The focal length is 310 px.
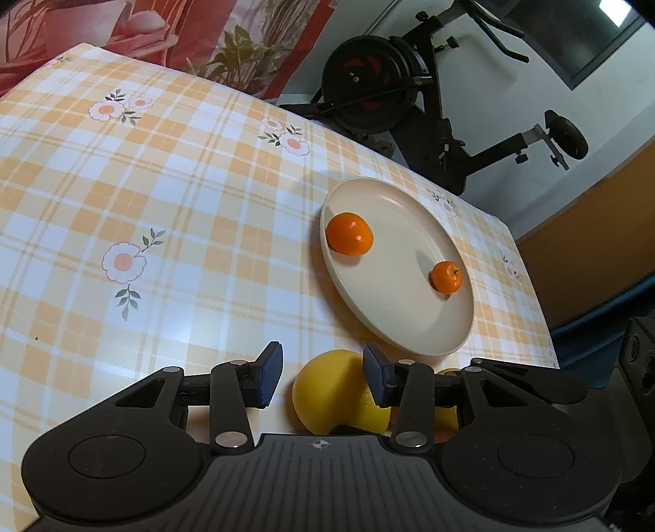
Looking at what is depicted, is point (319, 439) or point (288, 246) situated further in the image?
point (288, 246)

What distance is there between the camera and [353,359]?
159 millimetres

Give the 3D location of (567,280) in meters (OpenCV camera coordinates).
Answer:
(0.740, 0.010, 0.696)

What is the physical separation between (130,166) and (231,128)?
0.121 metres

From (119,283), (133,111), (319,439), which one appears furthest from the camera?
(133,111)

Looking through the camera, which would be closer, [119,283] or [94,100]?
[119,283]

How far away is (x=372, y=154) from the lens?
0.414 metres

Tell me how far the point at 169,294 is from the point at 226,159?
0.144 m

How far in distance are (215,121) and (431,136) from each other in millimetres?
1056

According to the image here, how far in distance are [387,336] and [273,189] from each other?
0.162 metres

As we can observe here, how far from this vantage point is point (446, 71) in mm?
1112

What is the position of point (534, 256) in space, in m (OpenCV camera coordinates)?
(0.639, -0.061, 0.754)

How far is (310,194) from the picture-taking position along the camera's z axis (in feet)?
0.958

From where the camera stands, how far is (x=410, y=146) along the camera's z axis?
116.8cm

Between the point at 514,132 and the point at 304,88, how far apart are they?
1.060 metres

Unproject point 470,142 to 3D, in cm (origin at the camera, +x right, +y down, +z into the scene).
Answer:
(70.2, -63.0, 120.6)

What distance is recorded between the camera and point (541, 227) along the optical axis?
0.713 metres

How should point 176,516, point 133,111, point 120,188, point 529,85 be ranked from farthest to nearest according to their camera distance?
1. point 529,85
2. point 133,111
3. point 120,188
4. point 176,516

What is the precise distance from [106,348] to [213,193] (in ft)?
0.483

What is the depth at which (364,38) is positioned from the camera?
1011 mm

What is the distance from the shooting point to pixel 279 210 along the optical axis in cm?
26.1

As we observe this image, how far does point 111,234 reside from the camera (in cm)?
17.2
